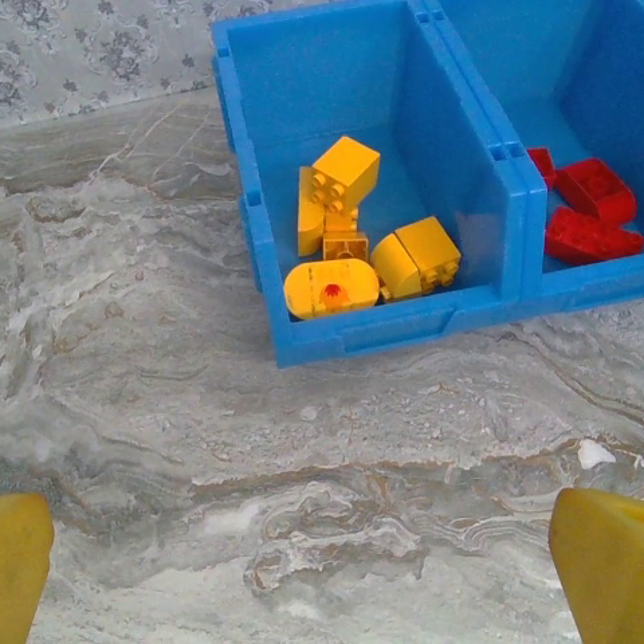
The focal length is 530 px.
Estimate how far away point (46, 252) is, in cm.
42.6
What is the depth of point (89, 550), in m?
0.32
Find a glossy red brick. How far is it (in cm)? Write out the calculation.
Position in the image: (592, 188)
Opposite edges: (570, 167), (626, 223)
Span in pixels = √((626 − 570)² + (223 − 167)²) = 79 px
Actual span ≈ 6.0 cm
Distance from the camera = focal length × actual span ÷ span in pixels = 530 × 6.0 ÷ 79 = 40.3 cm
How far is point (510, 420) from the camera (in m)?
0.34
